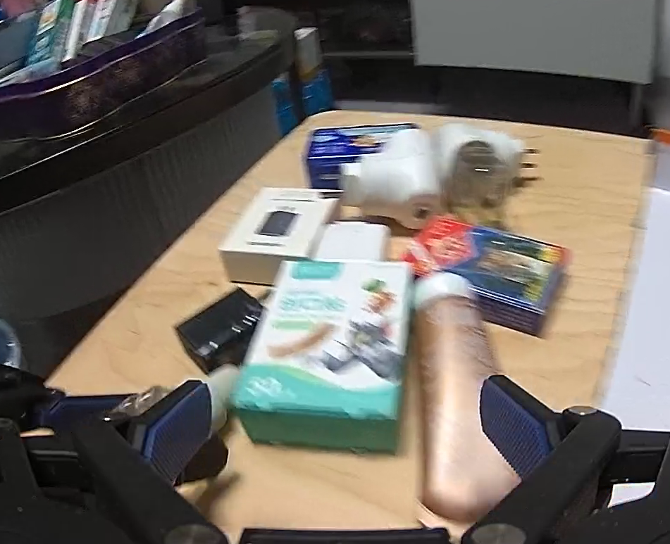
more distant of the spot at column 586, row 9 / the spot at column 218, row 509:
the spot at column 586, row 9
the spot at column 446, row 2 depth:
44.9 in
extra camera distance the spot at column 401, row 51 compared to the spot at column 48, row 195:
37.8 in
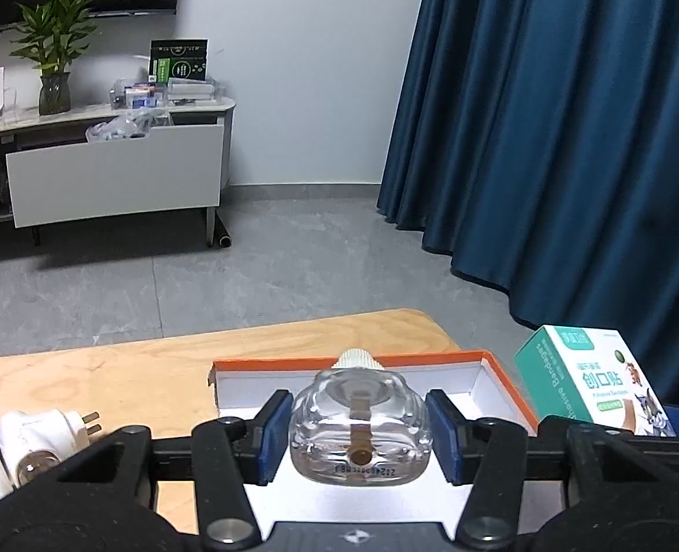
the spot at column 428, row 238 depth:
62.3 in
